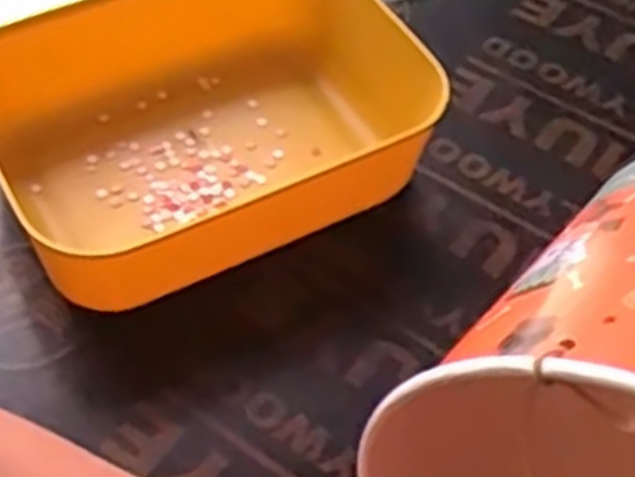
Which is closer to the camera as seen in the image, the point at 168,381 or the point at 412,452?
the point at 412,452

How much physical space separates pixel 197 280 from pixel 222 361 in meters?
0.036

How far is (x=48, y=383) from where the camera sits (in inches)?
15.52

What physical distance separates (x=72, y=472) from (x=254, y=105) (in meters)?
0.231

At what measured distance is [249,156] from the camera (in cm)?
47.4

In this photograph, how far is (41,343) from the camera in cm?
40.3

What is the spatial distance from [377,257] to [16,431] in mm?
174

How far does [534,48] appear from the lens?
53.7cm

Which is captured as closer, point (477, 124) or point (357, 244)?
point (357, 244)

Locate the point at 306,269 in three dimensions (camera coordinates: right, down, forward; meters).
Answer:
(-0.005, 0.013, 0.430)

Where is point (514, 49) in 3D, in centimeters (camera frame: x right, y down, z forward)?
(10.4, -10.0, 53.4)

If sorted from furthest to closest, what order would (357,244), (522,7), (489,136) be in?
(522,7)
(489,136)
(357,244)

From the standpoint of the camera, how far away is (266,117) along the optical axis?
19.17 inches

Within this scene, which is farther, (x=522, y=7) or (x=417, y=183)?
(x=522, y=7)

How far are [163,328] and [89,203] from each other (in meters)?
0.079

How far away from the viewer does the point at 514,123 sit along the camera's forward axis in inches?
19.67

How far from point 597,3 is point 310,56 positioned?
169 mm

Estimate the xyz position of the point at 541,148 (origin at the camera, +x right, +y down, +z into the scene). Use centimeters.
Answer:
(10.8, -4.4, 49.0)

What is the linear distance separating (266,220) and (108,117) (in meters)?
0.122

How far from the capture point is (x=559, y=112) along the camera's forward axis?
0.508 meters

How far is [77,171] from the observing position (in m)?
0.454

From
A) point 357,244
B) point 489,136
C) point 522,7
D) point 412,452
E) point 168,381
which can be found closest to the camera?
point 412,452

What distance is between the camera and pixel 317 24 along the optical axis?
0.504 meters
